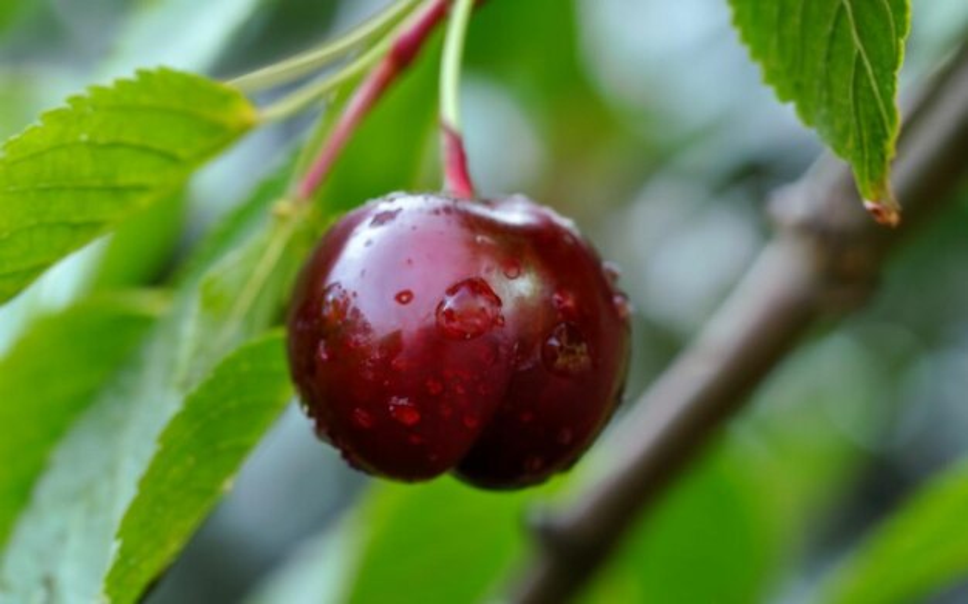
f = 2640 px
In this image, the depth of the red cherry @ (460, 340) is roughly 16.8 centimeters.
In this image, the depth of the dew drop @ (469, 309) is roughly 16.8 centimeters.
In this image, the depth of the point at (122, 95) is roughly 18.5 centimeters.
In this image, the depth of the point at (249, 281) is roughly 19.8 centimeters.
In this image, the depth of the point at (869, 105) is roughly 16.5 centimeters.
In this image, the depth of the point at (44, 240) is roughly 17.9 centimeters.
